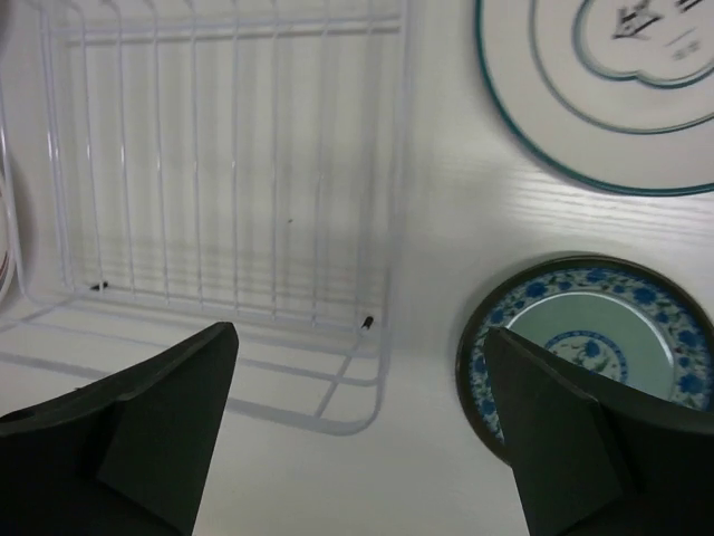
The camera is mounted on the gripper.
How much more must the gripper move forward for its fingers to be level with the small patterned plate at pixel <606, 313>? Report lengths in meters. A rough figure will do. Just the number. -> 0.07
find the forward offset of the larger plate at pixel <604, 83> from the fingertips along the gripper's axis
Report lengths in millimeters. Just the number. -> 164
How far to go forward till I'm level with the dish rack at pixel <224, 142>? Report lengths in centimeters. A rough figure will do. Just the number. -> 20
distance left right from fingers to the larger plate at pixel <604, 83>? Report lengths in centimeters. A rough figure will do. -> right: 14
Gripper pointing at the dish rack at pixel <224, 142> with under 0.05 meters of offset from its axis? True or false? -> False
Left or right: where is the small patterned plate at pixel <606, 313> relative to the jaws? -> right
